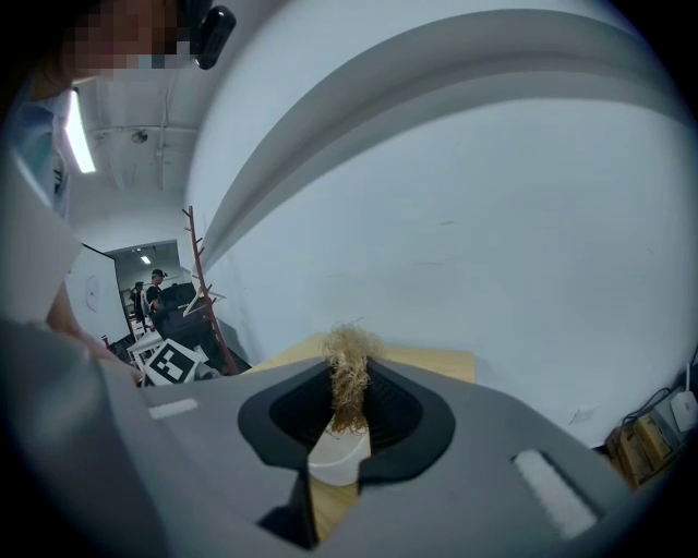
Of point x=304, y=145 and point x=229, y=223, the shallower in depth is point x=304, y=145.
Measured from the camera, point x=206, y=266 is 1830 millimetres away.
Measured from the camera, the closer of point x=344, y=290 and point x=408, y=215 is point x=408, y=215.
The depth of point x=478, y=302 is 329 millimetres.
Point x=375, y=249 is at a depth of 454 millimetres.
